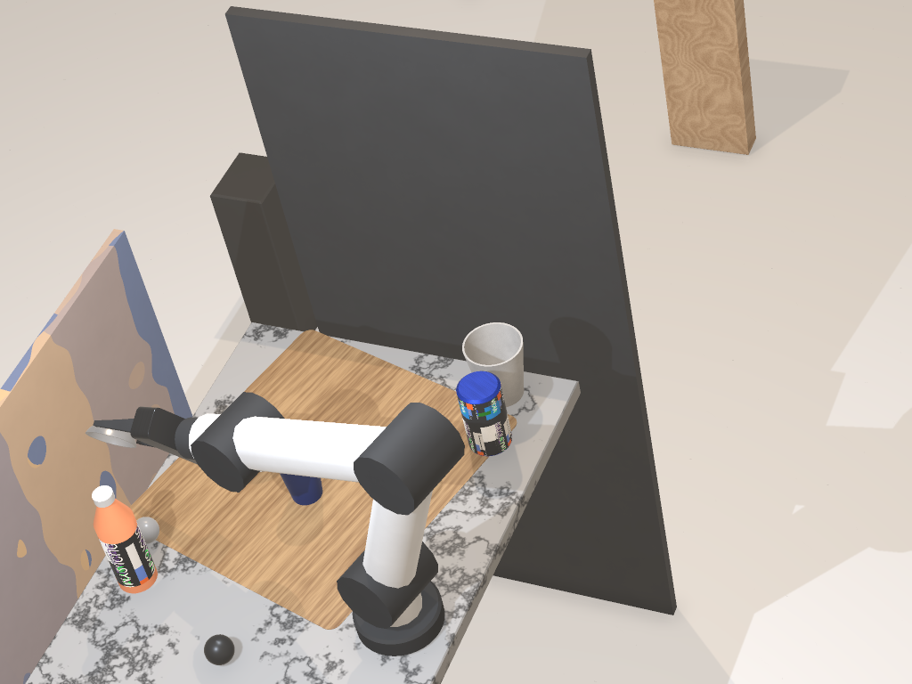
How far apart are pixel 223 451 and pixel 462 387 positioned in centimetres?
39.1

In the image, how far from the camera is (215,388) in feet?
11.306

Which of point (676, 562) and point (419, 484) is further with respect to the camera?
point (676, 562)

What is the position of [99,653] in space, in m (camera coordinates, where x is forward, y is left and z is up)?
(3.107, 0.506, -0.442)

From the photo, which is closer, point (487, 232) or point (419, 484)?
point (419, 484)

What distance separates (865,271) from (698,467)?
2.037 feet

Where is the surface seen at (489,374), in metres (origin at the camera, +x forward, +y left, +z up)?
(3.196, -0.049, -0.047)

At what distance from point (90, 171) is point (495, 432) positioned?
2.266 metres

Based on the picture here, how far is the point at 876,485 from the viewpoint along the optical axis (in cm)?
413.5

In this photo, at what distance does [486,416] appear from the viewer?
3.183 m

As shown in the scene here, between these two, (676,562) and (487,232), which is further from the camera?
(676,562)

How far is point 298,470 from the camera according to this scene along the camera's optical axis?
2886mm

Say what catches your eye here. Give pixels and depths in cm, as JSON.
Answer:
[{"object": "ball", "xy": [219, 649], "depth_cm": 302.7}]

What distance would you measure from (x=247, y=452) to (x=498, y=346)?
0.513 metres

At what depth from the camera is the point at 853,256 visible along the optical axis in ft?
15.016

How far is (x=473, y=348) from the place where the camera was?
10.828 ft

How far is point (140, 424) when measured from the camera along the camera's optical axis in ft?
10.134

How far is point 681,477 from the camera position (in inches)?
166.49
